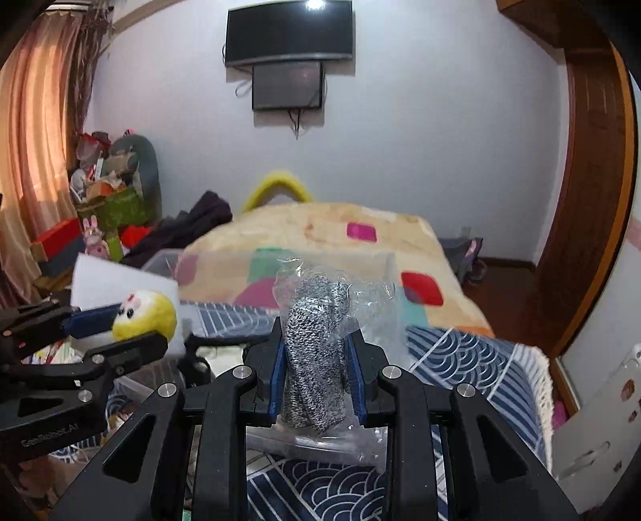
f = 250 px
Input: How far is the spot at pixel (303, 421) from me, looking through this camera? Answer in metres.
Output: roughly 0.094 m
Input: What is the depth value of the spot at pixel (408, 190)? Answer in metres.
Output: roughly 1.406 m
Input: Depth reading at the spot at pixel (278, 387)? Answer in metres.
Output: roughly 0.077 m
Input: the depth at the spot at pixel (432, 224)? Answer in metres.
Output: roughly 1.505 m
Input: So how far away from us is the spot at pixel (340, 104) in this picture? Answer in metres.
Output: roughly 1.171 m
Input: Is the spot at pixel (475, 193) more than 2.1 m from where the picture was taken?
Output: no
